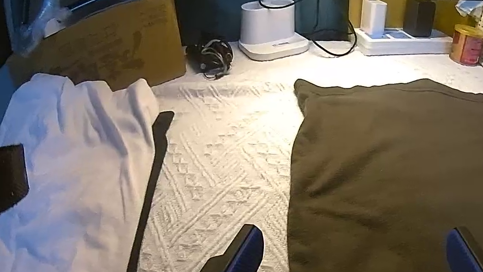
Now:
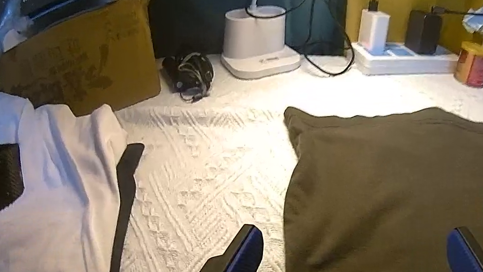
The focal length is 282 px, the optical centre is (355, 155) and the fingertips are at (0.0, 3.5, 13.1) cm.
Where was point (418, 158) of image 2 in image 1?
[408, 116]
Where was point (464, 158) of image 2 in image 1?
[451, 119]
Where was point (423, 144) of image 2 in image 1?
[416, 107]
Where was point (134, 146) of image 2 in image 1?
[166, 113]
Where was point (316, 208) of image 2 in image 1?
[319, 151]
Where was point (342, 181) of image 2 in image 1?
[341, 132]
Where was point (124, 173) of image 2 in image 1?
[158, 132]
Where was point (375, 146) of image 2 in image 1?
[372, 108]
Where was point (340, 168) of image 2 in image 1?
[340, 122]
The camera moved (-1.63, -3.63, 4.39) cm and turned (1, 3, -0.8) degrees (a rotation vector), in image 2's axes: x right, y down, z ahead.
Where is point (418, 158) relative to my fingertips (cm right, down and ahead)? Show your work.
Same point in image 1: (408, 116)
Lens distortion: small
With the camera's turn undone = (408, 116) rotated by (-1, -3, 0.8) degrees = (393, 122)
Shift in y = 122 - 158 = -36 px
Pixels from centre = 122 - 155 = -33 px
Depth = (focal length * move down - pixels from centre * move ahead) / shift = (282 * (-3.63) - (-33) * 4.39) / (-36) = (-1023.66 - (-144.87)) / (-36) = -878.79 / (-36) = 24.4 cm
Right of the camera = (x - centre x) * depth / focal length = (418 - 355) * 24.4 / 282 = 5.5 cm
Down from the camera = (y - centre y) * depth / focal length = (158 - 155) * 24.4 / 282 = 0.3 cm
From the fingertips = (right, down, depth) - fingertips = (5.5, 0.3, 24.4) - (0.0, 3.5, 13.1) = (5.5, -3.2, 11.3) cm
Is that point where the fingertips would close? no
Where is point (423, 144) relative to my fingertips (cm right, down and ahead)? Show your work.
Same point in image 1: (416, 107)
Lens distortion: small
With the camera's turn undone = (416, 107) rotated by (-1, -3, 0.8) degrees = (401, 113)
Shift in y = 113 - 144 = -31 px
Pixels from centre = 113 - 155 = -42 px
Depth = (focal length * move down - pixels from centre * move ahead) / shift = (282 * (-3.63) - (-42) * 4.39) / (-31) = (-1023.66 - (-184.38)) / (-31) = -839.28 / (-31) = 27.1 cm
Right of the camera: about 6.7 cm
Down from the camera: about -1.1 cm
From the fingertips = (right, down, depth) - fingertips = (6.7, -1.1, 27.1) - (0.0, 3.5, 13.1) = (6.7, -4.6, 14.0) cm
Is that point where the fingertips would close? no
